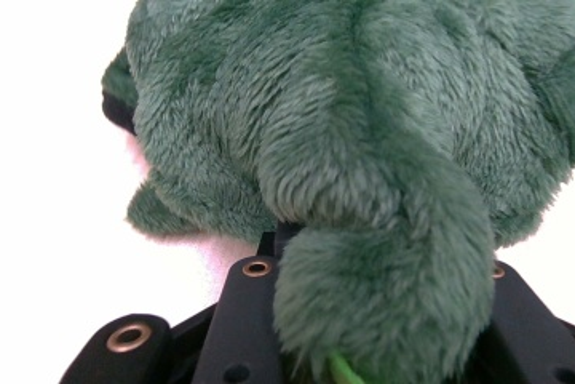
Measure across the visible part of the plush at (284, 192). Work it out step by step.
True size ≈ 13.4 cm
Edge pixels: (138, 192), (556, 192)
Size in the image = 556 - 138 = 418 px
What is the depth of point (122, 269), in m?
0.125
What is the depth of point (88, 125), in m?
0.148
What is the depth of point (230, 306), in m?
0.069
